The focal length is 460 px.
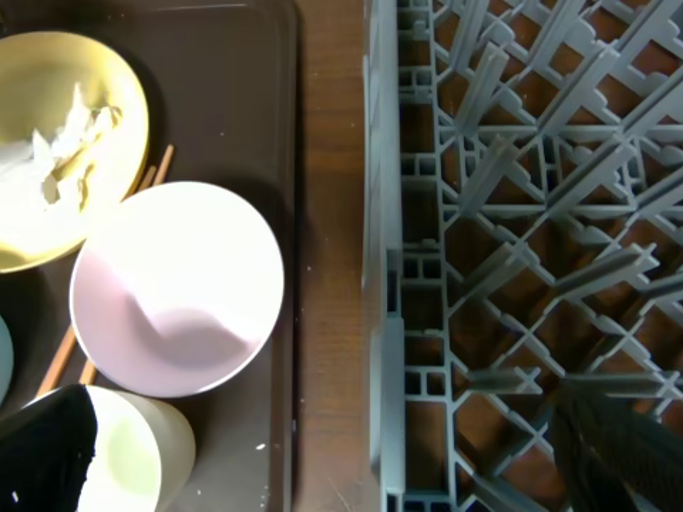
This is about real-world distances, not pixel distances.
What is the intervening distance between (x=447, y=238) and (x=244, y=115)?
0.541 ft

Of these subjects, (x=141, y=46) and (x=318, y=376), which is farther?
(x=141, y=46)

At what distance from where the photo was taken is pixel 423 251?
0.282 meters

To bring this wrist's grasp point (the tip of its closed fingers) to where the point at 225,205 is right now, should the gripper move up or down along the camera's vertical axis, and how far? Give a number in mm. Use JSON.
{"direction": "up", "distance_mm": 63}

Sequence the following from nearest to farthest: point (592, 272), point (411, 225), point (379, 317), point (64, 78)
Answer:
point (379, 317) → point (592, 272) → point (411, 225) → point (64, 78)

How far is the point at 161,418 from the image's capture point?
0.225 m

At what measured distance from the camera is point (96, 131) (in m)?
0.313

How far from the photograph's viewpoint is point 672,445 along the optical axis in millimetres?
69

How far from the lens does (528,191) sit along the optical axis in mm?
293

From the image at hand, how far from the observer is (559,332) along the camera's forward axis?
275 millimetres

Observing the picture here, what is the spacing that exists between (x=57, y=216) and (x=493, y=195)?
28.9cm

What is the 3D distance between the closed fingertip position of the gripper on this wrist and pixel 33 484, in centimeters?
5.1

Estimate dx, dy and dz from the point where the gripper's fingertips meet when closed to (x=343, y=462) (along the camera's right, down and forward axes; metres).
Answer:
(0.007, 0.083, 0.168)

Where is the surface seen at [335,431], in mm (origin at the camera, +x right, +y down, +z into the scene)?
(-4, 102, 268)

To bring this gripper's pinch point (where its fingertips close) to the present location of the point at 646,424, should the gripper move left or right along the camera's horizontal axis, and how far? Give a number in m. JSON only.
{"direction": "right", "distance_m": 0.054}

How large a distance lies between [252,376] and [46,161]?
193 mm

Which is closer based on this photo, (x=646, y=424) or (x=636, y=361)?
(x=646, y=424)

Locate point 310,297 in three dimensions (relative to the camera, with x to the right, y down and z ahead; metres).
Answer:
(-0.020, 0.026, 0.290)

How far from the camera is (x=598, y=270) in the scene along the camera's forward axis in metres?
0.233

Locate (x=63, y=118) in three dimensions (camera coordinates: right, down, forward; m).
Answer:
(-0.205, -0.101, 0.326)

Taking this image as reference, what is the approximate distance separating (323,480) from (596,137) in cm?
26.9

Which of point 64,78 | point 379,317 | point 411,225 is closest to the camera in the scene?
point 379,317

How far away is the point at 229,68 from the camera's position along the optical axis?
0.336 m

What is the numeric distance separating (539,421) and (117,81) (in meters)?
0.351

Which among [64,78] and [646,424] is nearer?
[646,424]

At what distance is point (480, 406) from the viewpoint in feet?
0.864

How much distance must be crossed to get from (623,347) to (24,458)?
11.22 inches
